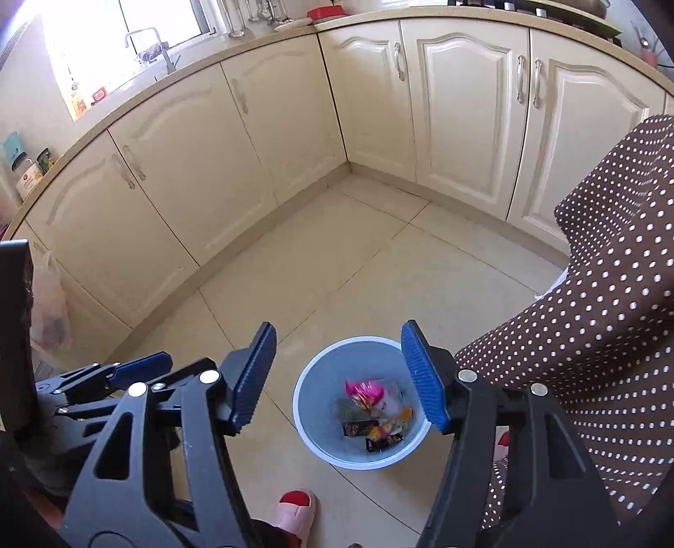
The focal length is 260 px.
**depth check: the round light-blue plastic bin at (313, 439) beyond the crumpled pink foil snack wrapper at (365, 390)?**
No

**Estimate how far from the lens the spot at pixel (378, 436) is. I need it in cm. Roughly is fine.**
50 cm

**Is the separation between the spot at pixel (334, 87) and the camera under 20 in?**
No

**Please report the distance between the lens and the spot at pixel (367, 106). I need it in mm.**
898 mm

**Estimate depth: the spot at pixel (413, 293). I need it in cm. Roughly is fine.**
78 cm

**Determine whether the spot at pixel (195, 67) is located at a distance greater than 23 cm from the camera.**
Yes

